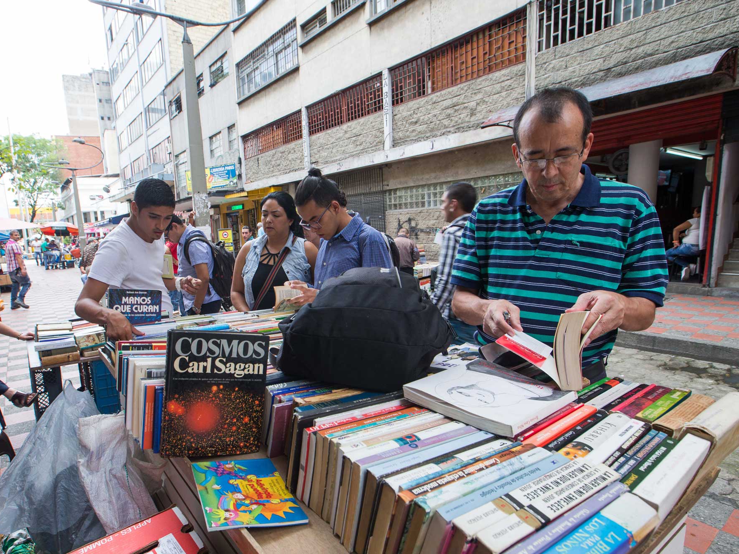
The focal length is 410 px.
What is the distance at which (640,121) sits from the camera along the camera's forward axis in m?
7.48

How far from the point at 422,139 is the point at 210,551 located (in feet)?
36.1

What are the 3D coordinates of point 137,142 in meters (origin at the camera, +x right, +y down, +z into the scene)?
(-17.84, -10.30, 31.32)

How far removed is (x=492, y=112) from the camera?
9.31 metres

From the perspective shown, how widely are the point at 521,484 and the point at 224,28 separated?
22748 mm

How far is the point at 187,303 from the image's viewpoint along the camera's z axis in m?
4.03

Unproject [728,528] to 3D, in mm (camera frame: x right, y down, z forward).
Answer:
(1928, 1350, 2218)

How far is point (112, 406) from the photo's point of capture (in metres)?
2.76

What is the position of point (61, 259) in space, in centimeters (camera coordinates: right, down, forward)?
(-1943, -113, 2562)

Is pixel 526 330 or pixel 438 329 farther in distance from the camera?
pixel 526 330

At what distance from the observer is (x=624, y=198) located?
1468 mm

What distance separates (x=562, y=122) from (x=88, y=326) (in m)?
3.11

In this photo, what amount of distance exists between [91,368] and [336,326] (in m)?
2.33

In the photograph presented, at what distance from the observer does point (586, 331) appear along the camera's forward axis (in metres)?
1.22

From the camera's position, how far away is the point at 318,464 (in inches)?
38.5

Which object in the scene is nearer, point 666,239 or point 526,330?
point 526,330

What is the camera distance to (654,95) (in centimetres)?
704

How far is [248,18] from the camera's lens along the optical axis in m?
17.1

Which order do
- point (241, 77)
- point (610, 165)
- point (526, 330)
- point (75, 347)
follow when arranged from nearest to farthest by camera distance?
point (526, 330) → point (75, 347) → point (610, 165) → point (241, 77)

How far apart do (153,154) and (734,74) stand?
30532 mm

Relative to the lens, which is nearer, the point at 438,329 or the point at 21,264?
the point at 438,329

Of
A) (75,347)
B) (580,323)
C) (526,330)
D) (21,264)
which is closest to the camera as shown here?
(580,323)

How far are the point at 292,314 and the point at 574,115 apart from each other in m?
1.45
